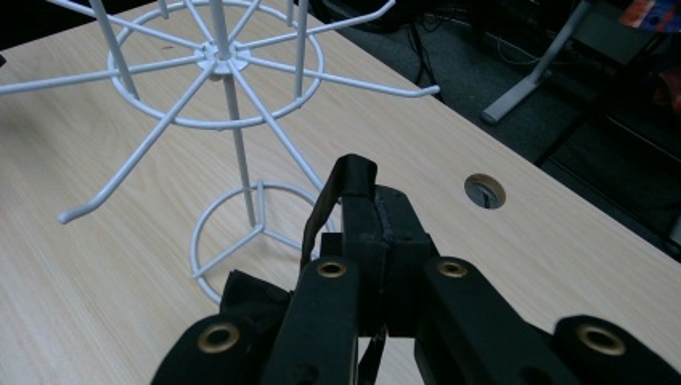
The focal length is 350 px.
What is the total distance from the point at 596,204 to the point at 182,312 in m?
1.44

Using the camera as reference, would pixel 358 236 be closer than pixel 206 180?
Yes

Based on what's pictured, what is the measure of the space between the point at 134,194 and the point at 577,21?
158.9cm

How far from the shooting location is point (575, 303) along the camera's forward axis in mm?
345

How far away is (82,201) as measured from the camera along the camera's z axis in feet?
1.12

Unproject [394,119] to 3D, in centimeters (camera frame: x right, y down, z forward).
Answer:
(7.1, -9.5, 45.6)

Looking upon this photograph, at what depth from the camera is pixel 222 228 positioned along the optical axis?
0.34 meters

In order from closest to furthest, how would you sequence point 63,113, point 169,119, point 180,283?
point 169,119
point 180,283
point 63,113

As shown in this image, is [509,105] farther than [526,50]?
No

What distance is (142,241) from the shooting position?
1.073ft

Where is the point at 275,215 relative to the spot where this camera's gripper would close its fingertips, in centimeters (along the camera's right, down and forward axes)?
(-7.5, 1.8, 24.7)

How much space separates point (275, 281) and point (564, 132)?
1065mm

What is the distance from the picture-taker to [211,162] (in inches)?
15.16

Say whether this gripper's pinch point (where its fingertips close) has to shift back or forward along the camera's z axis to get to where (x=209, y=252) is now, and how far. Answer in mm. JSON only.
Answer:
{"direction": "forward", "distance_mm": 217}

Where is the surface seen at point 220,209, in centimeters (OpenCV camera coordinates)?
(-12.1, 1.8, 35.5)

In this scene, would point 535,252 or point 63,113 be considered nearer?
point 535,252

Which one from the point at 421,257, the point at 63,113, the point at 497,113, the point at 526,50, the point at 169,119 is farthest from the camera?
the point at 526,50

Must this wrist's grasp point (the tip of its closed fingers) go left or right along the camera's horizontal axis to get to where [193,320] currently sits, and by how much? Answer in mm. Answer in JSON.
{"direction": "left", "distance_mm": 133}

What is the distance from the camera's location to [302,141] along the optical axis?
0.42m

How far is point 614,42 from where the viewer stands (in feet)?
4.42

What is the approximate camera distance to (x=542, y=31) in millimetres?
1715

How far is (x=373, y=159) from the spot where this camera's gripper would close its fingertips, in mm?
307

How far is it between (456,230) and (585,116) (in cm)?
85.1

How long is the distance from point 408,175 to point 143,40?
41.1 cm

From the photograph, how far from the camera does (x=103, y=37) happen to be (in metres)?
0.48

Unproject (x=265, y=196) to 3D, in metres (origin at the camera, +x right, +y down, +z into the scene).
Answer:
(-0.078, 0.005, 0.371)

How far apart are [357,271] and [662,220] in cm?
168.0
